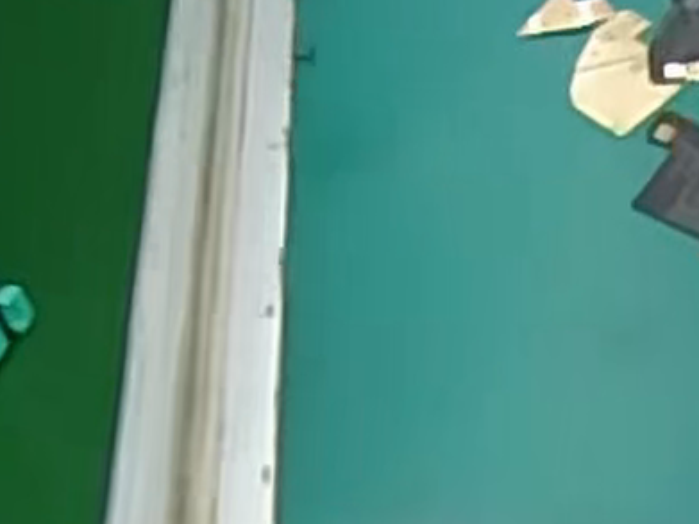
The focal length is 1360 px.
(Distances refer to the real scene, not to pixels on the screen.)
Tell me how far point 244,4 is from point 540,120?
10.0 cm

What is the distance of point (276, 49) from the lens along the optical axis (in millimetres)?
386

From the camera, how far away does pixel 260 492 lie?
30.4cm

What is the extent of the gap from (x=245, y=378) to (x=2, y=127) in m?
0.235

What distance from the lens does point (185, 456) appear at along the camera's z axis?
0.312m

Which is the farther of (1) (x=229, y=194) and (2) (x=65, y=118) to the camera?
(2) (x=65, y=118)

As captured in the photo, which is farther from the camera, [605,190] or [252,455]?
[605,190]

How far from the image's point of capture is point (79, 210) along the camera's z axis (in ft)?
1.767

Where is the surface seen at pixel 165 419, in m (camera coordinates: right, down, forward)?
(-0.042, 0.036, 0.319)

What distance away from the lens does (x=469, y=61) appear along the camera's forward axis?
0.379 metres

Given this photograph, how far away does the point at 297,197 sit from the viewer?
0.355 metres

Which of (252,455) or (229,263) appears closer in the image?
(252,455)

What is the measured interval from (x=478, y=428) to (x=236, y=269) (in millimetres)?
74

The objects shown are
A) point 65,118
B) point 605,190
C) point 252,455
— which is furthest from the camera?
point 65,118

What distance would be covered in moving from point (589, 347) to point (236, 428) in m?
0.084

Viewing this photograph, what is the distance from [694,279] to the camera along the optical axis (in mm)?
322

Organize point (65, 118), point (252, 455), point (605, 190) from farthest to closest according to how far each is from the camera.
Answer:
point (65, 118)
point (605, 190)
point (252, 455)

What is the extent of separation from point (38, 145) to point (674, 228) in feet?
0.911

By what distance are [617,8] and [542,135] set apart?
49 millimetres

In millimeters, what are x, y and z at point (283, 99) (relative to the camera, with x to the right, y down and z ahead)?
(-18, -44, 374)

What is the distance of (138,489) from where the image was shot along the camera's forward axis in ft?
1.021

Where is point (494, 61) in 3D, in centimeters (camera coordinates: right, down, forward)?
(4.0, -5.6, 37.7)

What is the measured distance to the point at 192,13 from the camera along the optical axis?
1.330 feet
